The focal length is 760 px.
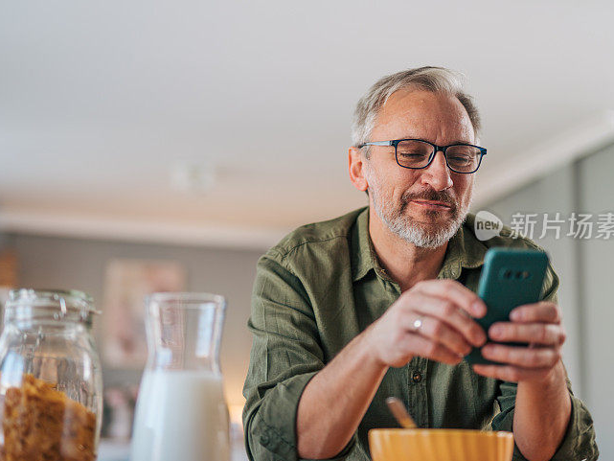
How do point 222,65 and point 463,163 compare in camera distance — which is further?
point 222,65

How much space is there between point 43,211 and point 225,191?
76.8 inches

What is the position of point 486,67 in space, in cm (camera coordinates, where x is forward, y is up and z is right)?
(367, 79, 87)

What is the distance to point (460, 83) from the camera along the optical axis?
1468mm

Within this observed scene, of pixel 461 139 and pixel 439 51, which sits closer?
pixel 461 139

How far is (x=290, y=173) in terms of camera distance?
5.62 m

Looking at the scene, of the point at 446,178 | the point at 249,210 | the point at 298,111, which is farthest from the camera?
the point at 249,210

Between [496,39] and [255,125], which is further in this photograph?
[255,125]

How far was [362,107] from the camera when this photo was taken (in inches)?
60.6

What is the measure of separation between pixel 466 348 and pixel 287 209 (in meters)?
5.95

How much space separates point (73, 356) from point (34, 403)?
7 cm

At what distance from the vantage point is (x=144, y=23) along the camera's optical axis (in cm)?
330

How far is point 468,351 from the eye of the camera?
0.82 meters

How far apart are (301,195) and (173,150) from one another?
56.2 inches

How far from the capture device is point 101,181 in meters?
5.92

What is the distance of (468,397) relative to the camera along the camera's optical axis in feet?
4.40

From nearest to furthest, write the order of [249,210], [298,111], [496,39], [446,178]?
[446,178] → [496,39] → [298,111] → [249,210]

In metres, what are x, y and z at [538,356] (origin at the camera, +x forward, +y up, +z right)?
(0.82, -0.14, 0.25)

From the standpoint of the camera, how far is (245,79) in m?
3.90

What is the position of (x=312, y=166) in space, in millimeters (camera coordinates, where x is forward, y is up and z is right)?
(5415, 458, 41)

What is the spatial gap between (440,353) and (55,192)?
19.4 feet

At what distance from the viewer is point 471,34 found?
3322 mm

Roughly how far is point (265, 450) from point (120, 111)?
3.63 metres
